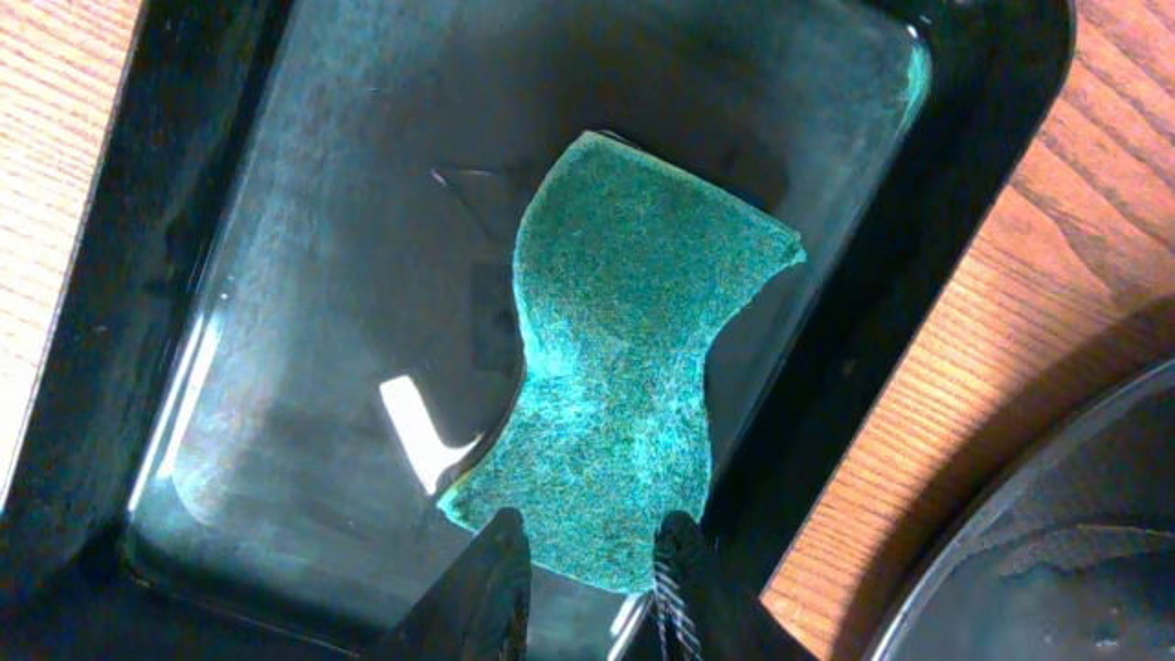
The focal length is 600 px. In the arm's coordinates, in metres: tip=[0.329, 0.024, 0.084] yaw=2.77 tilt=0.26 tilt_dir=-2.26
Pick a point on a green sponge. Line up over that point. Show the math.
Green sponge: at (615, 349)
Where the gripper would land: (566, 395)
Gap right in the image ≈ 0.014 m
Gap up in the image ≈ 0.014 m
Image right, in the arm's axes = (cos(yaw), sin(yaw)) = (cos(2.77), sin(2.77)) = (-0.932, 0.363)
Image up, in the arm's axes = (-sin(yaw), cos(yaw)) = (-0.363, -0.932)
Move = gap right × image right + gap up × image up = 0.014 × (-0.932, 0.363) + 0.014 × (-0.363, -0.932) = (-0.018, -0.008) m
Target = tip + move = (0.329, 0.024) + (-0.018, -0.008) = (0.311, 0.016) m
Length of the move = √((-0.018)² + (-0.008)²) = 0.01970 m
Lined up already (within 0.02 m)? 0.01970 < 0.02, so yes
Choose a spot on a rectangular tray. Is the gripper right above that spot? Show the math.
Rectangular tray: at (276, 276)
Where the gripper would land: (566, 395)
Gap right in the image ≈ -0.084 m
Gap up in the image ≈ 0.032 m
Image right, in the arm's axes = (cos(yaw), sin(yaw)) = (cos(2.77), sin(2.77)) = (-0.932, 0.363)
Image up, in the arm's axes = (-sin(yaw), cos(yaw)) = (-0.363, -0.932)
Move = gap right × image right + gap up × image up = -0.084 × (-0.932, 0.363) + 0.032 × (-0.363, -0.932) = (0.067, -0.060) m
Target = tip + move = (0.329, 0.024) + (0.067, -0.060) = (0.396, -0.036) m
Length of the move = √(0.067² + (-0.060)²) = 0.090 m
Lined up (within 0.02 m)? 0.090 ≥ 0.02, so no
